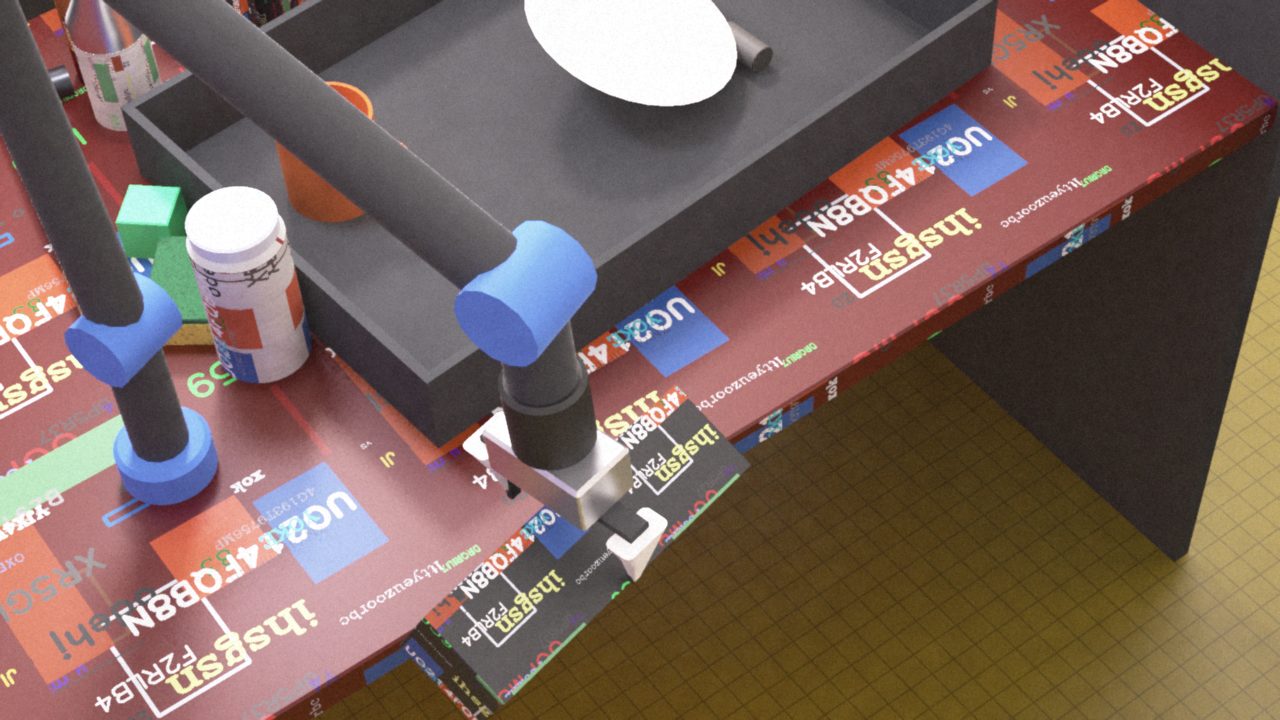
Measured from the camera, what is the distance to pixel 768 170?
1.711 metres

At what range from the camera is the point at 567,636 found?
1.304 metres

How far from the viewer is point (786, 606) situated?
229.0 centimetres

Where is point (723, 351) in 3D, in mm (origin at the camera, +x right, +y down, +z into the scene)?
(64, -6, 1665)

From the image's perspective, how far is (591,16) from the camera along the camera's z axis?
72.26 inches

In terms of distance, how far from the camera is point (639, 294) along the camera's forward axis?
5.526 feet

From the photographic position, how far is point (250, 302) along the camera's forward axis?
5.208ft

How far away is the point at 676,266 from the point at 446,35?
357 millimetres

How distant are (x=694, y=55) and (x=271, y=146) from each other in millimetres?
362

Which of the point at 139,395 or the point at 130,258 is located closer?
the point at 139,395

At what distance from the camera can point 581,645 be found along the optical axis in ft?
7.446

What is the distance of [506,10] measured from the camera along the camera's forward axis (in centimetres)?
192.7

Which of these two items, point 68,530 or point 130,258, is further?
point 130,258

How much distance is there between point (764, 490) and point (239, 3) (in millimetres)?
864

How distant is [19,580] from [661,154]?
61.5 centimetres

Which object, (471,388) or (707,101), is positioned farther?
(707,101)

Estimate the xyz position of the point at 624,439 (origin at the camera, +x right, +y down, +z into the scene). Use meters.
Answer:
(-0.010, 0.049, 1.357)
